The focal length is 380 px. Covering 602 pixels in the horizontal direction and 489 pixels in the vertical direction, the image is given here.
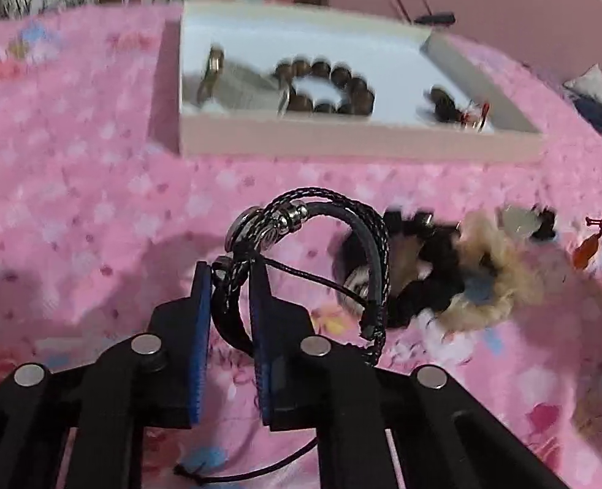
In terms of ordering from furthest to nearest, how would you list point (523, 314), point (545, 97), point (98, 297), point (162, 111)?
point (545, 97), point (162, 111), point (523, 314), point (98, 297)

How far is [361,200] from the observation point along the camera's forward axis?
23.5cm

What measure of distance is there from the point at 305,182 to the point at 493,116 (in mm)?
259

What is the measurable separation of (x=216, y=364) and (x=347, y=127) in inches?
6.45

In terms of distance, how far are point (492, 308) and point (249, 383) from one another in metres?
0.126

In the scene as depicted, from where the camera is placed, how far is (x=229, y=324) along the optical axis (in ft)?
0.397

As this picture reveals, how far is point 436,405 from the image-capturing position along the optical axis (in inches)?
2.71

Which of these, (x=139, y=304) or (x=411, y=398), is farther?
(x=139, y=304)

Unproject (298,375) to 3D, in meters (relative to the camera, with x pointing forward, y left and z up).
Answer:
(0.079, 0.000, -0.029)

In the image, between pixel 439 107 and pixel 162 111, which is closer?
pixel 162 111

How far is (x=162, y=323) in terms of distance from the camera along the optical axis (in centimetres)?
8.9

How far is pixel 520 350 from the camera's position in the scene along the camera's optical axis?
0.185 metres

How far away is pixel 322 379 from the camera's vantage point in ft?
0.257

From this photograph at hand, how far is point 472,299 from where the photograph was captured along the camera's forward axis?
187 millimetres

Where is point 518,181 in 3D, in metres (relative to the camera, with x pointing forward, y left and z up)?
(0.297, -0.198, 0.046)

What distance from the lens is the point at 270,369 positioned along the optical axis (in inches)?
3.14

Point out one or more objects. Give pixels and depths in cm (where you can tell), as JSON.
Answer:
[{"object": "pink flowered bedspread", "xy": [46, 189], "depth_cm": 18.1}, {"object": "black braided bracelet", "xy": [316, 219]}]

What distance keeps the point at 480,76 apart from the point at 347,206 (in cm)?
34.5
